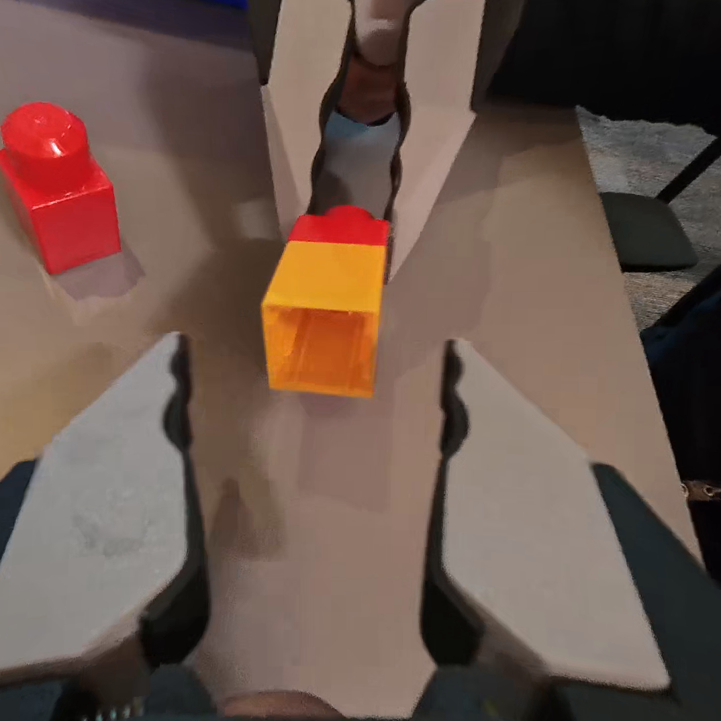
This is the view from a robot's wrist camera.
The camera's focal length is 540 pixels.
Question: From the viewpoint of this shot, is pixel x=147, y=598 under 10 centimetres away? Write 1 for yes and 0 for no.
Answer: 1

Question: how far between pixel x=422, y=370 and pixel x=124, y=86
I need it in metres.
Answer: 0.211

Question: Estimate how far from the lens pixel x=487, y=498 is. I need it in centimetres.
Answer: 8.4

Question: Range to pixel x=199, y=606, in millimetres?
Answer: 72

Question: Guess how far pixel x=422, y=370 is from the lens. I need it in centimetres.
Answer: 24.7

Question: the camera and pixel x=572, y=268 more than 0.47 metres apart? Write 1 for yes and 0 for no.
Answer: 0

